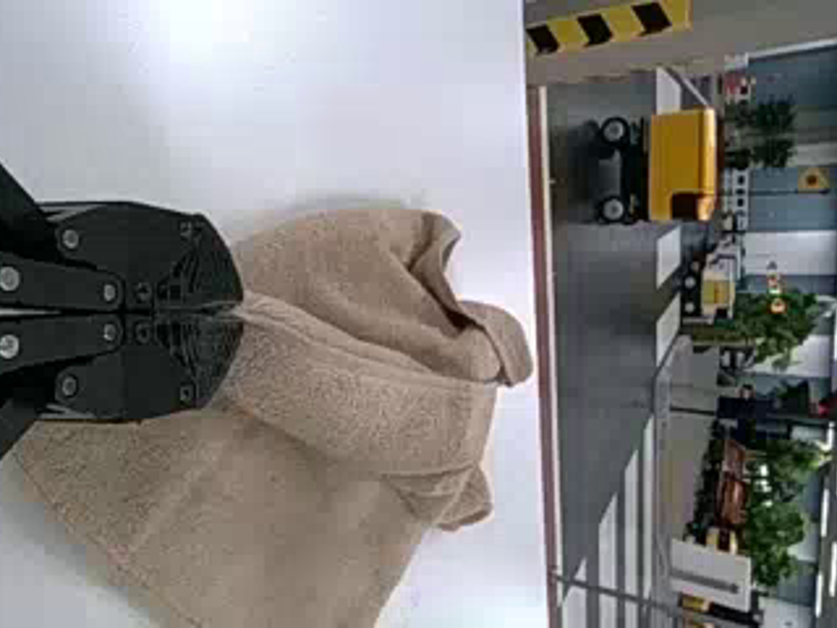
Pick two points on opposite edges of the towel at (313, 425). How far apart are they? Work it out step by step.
True span ≈ 23.4 cm
Opposite edges: (129, 593), (457, 296)
Apparent span = sqrt((457 - 129)^2 + (593 - 296)^2) = 442 px
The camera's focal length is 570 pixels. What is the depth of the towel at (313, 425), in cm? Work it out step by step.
Distance from the camera = focal length * true span / apparent span = 570 * 23.4 / 442 = 30.2 cm
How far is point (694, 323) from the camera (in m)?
8.350
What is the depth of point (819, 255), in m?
11.024
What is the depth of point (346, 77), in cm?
35.4
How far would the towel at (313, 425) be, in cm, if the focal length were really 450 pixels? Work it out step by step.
Distance from the camera = focal length * true span / apparent span = 450 * 23.4 / 442 = 23.8 cm
